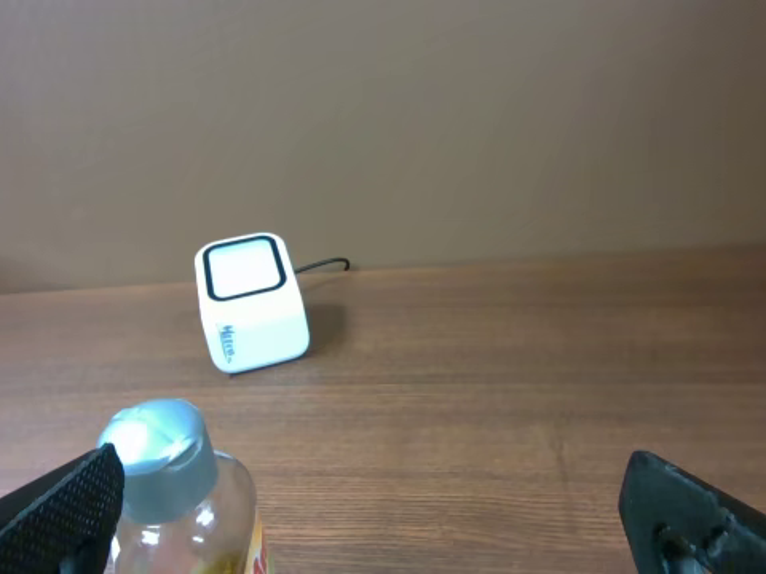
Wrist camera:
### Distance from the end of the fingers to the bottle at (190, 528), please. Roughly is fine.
4 inches

